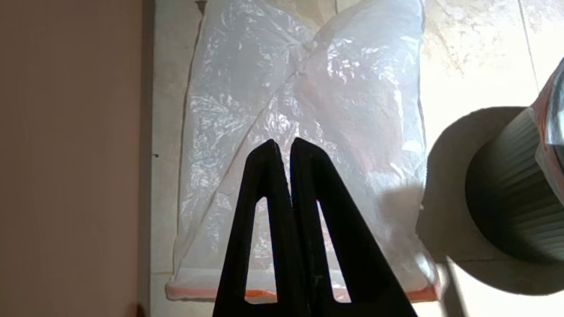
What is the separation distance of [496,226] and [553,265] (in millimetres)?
127

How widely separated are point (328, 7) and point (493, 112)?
13.02 inches

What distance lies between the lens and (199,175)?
0.715 m

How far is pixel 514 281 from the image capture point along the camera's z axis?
0.734 meters

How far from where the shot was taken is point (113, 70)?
23.45 inches

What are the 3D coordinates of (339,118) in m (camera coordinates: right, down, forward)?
(0.076, -0.053, 0.665)

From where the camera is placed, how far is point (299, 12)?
2.871ft

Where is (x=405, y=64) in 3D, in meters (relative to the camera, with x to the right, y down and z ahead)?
(0.159, -0.122, 0.653)

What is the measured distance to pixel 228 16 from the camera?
0.750m

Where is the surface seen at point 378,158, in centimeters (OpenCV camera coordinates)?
(12.5, 0.0, 65.2)

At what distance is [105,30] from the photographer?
0.570 metres

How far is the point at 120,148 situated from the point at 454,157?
51.5cm

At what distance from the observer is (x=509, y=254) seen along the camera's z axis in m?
0.747

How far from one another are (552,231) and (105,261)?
20.13 inches

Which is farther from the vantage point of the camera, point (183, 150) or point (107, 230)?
point (183, 150)

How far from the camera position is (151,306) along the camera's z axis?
0.681 metres

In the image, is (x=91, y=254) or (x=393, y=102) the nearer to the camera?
(x=91, y=254)

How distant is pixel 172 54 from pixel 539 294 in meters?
0.682

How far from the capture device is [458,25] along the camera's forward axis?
0.887 meters

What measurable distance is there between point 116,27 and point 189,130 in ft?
0.616

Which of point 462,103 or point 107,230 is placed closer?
point 107,230
